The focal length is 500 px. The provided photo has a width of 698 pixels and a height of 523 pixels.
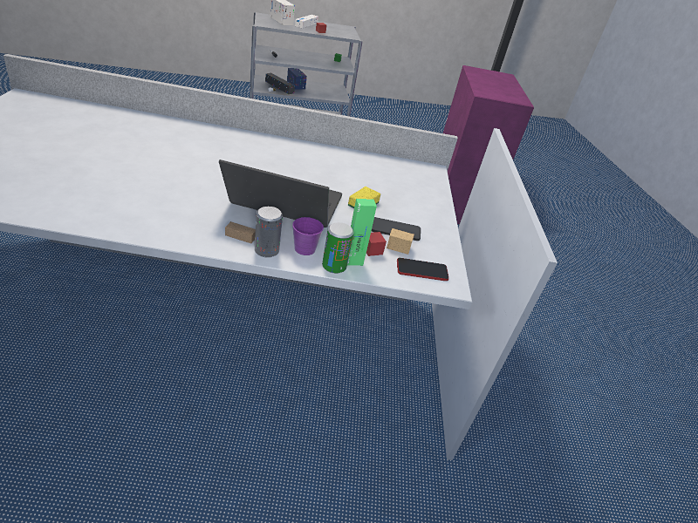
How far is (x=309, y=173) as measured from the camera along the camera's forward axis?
1700mm

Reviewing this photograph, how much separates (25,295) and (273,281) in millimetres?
1001

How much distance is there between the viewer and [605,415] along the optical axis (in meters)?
2.00

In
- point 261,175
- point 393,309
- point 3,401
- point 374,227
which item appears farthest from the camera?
point 393,309

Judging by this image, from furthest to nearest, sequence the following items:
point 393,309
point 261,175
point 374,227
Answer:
point 393,309
point 374,227
point 261,175

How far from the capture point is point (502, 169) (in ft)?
5.47

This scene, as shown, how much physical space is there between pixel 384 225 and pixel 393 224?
0.03 m

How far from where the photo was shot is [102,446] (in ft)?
5.17

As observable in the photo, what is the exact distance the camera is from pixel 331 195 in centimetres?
158.7

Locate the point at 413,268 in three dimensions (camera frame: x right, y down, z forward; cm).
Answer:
(17.5, 2.0, 136.0)

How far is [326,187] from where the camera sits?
1.29 metres

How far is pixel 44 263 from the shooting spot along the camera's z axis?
7.113ft

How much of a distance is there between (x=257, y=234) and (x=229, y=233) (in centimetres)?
11.6

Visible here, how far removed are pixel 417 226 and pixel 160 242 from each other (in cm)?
74.2

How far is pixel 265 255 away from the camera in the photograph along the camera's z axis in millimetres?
1301

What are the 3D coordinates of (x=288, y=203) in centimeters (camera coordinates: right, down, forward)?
(-17.0, -16.3, 140.1)

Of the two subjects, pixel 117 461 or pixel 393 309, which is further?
pixel 393 309

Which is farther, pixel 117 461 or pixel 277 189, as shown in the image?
pixel 117 461

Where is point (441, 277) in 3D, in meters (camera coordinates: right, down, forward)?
(0.251, 0.044, 1.350)

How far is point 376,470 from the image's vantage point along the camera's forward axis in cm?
166.1

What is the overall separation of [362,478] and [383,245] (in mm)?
795

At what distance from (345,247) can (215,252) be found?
33.9 cm

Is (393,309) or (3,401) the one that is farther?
(393,309)
